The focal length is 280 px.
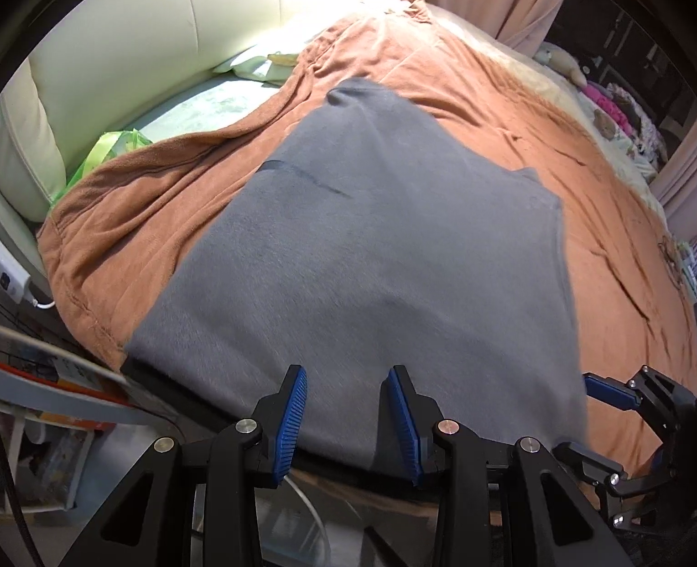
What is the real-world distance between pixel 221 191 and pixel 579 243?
464mm

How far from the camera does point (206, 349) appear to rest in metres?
0.105

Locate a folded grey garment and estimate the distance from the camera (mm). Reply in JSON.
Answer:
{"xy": [379, 257], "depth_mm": 151}

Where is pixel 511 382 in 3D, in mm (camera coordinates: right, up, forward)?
(87, -52, 125)

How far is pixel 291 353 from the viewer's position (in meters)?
0.114

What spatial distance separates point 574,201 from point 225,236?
0.567m

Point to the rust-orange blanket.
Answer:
(616, 266)

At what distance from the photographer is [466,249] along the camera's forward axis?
168mm

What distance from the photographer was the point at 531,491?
0.044 metres

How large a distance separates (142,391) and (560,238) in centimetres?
33.7

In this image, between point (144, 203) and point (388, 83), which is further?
point (388, 83)

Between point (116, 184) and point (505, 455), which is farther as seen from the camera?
point (116, 184)

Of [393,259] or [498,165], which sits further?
[498,165]

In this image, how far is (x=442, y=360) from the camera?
0.126 meters

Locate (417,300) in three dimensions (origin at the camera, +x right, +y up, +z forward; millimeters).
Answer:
(35, -8, 139)

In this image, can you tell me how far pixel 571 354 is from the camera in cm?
14.1

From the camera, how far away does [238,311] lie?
119 millimetres

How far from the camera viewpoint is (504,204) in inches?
8.19

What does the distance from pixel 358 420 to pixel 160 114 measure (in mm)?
479
